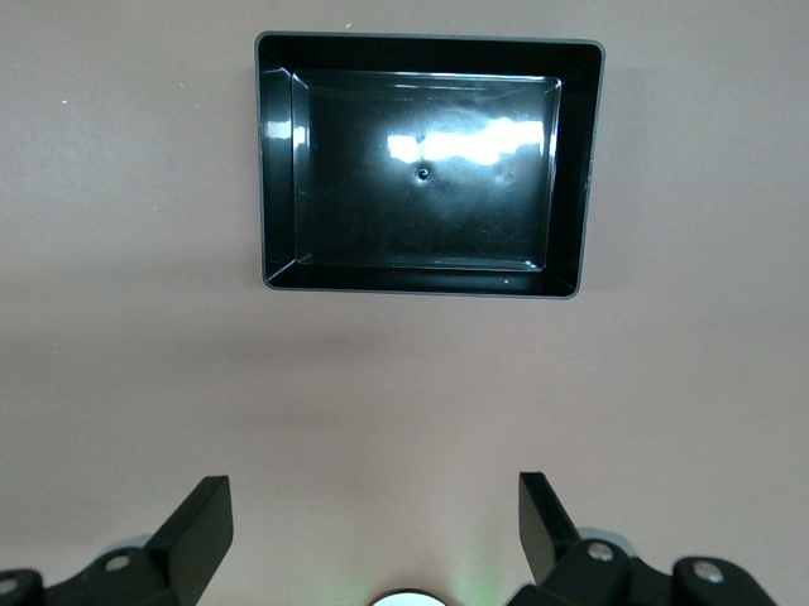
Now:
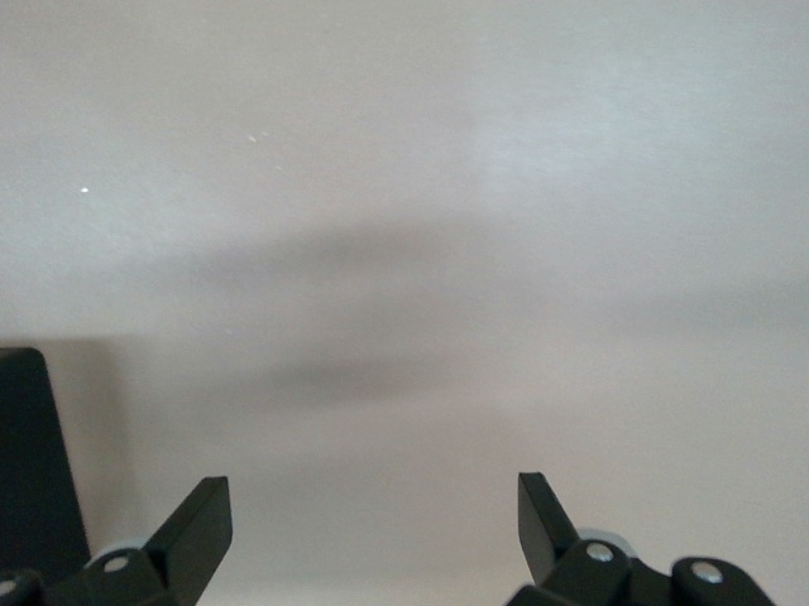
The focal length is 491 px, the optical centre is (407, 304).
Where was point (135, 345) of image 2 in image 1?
[88, 209]
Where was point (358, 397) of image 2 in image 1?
[233, 256]
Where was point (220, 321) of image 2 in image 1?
[148, 198]
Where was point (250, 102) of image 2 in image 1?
[181, 62]
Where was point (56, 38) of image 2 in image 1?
[56, 1]
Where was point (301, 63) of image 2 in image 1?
[215, 44]
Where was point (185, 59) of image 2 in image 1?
[142, 29]
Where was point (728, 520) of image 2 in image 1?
[450, 353]
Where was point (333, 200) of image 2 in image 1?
[227, 129]
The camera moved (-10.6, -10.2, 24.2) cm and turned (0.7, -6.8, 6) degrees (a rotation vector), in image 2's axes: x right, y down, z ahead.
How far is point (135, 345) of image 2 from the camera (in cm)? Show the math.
Match in image 1: (88, 209)
Lens distortion: small
With the camera's turn undone = (88, 209) rotated by (-0.7, 6.8, -6) degrees = (159, 250)
Shift in y = 250 - 345 = -95 px
Pixels from centre = 250 - 304 = -54 px
Depth = (focal length × move down - pixels from centre × move ahead) / shift = (491 × (-10.2) - (-54) × 24.2) / (-95) = (-5008.2 - (-1306.8)) / (-95) = -3701.4 / (-95) = 39.0 cm
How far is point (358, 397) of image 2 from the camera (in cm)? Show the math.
Match in image 1: (233, 256)
Lens distortion: small
With the camera's turn undone = (233, 256) rotated by (-0.7, 6.8, -6) degrees = (293, 278)
Shift in y = 278 - 397 = -119 px
Pixels from centre = 278 - 304 = -26 px
Depth = (focal length × move down - pixels from centre × move ahead) / shift = (491 × (-10.2) - (-26) × 24.2) / (-119) = (-5008.2 - (-629.2)) / (-119) = -4379 / (-119) = 36.8 cm
